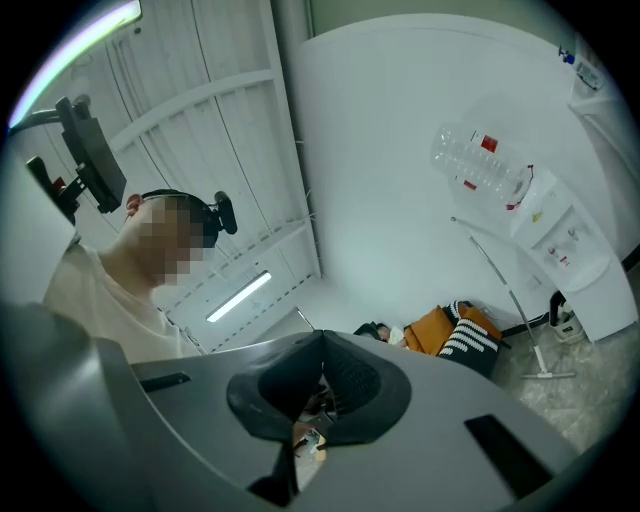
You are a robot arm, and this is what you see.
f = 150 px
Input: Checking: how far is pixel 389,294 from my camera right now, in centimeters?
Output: 196
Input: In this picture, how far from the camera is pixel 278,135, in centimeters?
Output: 138
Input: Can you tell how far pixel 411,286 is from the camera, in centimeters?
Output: 149
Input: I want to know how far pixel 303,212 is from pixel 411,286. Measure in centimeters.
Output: 172
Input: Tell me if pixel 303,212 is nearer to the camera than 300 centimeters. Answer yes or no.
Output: yes
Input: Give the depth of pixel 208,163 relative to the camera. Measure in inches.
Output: 44
